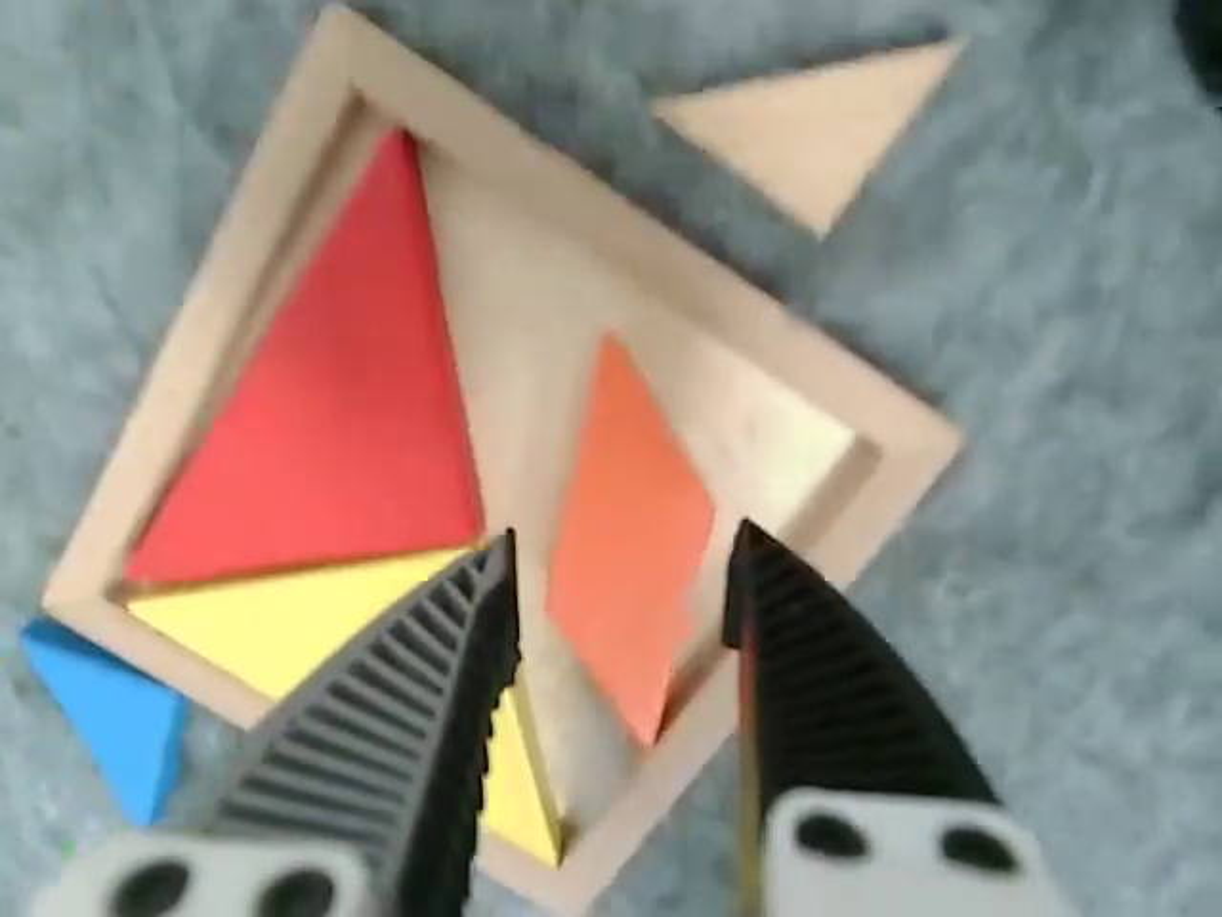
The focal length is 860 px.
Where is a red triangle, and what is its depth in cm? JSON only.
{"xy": [327, 402], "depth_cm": 14.3}
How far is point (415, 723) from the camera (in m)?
0.090
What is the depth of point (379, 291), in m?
0.136
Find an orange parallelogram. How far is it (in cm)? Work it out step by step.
Position in the image: (631, 526)
Edges: (560, 526), (704, 556)
Span in the image = √((704 − 560)² + (556 − 526)²) = 147 px
Physical span ≈ 2.6 cm
Depth = focal length × physical span ÷ span in the image = 860 × 2.6 ÷ 147 = 15.2 cm
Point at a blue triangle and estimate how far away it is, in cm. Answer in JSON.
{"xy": [115, 709], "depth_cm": 16.4}
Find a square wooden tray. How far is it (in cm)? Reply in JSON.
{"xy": [575, 201], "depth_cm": 13.0}
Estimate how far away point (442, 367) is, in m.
0.140
